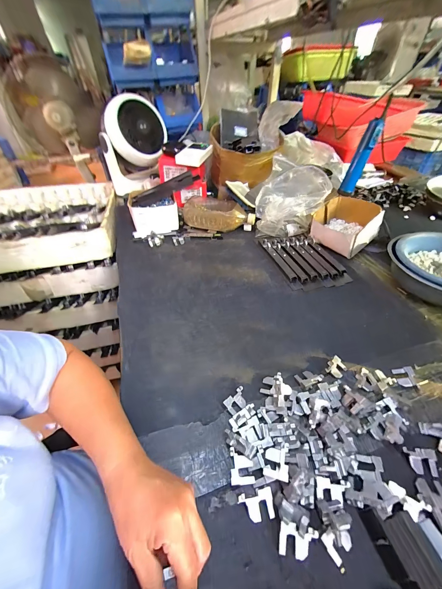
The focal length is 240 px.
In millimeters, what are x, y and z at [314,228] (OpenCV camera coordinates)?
(248, -175, 630)

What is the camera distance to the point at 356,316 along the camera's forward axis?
46.7cm

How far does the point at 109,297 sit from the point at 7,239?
0.29 m

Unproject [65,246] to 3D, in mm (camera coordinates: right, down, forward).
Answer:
(-413, -127, 630)

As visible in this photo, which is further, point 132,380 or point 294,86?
point 294,86

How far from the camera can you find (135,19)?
80.0 cm

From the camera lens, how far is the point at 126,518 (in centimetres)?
20.4

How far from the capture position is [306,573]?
22.2cm

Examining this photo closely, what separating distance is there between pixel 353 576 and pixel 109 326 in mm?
815

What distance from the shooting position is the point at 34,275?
2.205 feet

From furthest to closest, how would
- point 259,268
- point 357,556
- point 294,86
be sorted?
point 294,86
point 259,268
point 357,556

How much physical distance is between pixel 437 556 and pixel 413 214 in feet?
2.82

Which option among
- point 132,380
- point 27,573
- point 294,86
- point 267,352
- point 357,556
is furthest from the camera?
point 294,86

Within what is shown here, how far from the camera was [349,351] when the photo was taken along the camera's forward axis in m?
0.41

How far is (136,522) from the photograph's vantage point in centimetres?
19.9

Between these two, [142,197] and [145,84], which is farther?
[145,84]

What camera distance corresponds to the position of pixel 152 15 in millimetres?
778

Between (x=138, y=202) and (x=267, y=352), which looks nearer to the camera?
(x=267, y=352)

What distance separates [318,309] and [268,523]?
34.5 cm

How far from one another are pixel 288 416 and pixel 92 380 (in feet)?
0.86

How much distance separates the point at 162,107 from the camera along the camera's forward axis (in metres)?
1.04

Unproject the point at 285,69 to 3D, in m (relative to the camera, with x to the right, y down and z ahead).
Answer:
(0.297, -1.033, 1.087)

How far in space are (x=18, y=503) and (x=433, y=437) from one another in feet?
1.50
